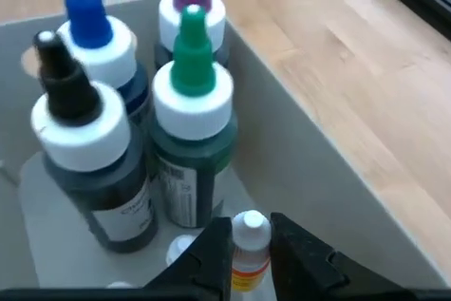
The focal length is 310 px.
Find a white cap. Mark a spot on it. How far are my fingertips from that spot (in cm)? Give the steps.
Where the fingertips would meet: at (250, 225), depth ≈ 10.9 cm
White cap: at (84, 147), depth ≈ 9.1 cm
Forward = object depth - fingertip depth = 9.1 - 10.9 = -1.8 cm
Right of the fingertips ≈ -5.1 cm
Down from the fingertips ≈ -2.6 cm
Total distance = sqrt(forward^2 + right^2 + down^2) = sqrt((-1.8)^2 + (-5.1)^2 + (-2.6)^2) = 6.0 cm
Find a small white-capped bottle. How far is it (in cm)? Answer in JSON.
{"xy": [251, 223], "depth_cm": 9.5}
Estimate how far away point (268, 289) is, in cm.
16.5
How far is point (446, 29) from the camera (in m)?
0.310
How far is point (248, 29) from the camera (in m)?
0.285
